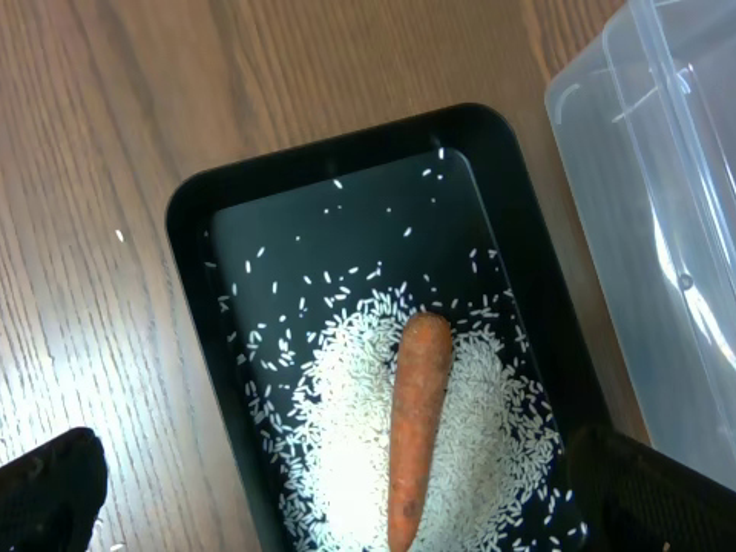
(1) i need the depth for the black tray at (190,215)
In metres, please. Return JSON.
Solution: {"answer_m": 0.254}
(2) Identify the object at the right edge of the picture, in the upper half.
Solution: It is a clear plastic container.
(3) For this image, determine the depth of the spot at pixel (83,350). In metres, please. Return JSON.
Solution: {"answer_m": 0.253}
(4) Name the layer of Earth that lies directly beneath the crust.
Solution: The mantle lies directly beneath Earth's crust.
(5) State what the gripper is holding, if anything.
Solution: The gripper isn't holding anything.
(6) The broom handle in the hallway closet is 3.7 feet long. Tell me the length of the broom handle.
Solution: The broom handle is 3.7 feet long.
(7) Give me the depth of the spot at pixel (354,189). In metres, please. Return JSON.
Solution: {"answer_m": 0.289}
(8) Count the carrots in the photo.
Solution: There is one carrot.
